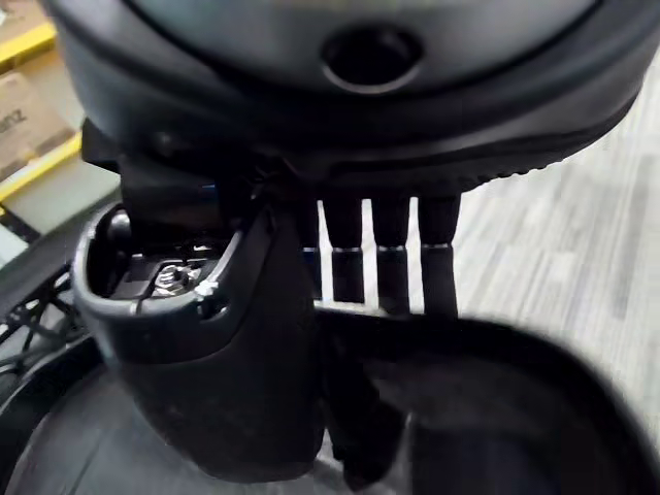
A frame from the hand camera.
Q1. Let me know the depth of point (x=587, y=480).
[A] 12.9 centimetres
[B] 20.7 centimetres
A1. [A] 12.9 centimetres

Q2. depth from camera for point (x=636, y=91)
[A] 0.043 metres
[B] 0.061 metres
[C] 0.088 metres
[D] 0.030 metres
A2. [B] 0.061 metres

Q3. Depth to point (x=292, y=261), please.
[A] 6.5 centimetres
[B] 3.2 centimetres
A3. [A] 6.5 centimetres

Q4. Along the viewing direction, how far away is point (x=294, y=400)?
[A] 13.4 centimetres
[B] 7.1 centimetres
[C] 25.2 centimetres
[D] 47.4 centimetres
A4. [B] 7.1 centimetres

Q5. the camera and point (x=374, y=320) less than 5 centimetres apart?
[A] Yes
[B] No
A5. [B] No

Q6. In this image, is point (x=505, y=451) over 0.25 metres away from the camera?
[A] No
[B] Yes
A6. [A] No

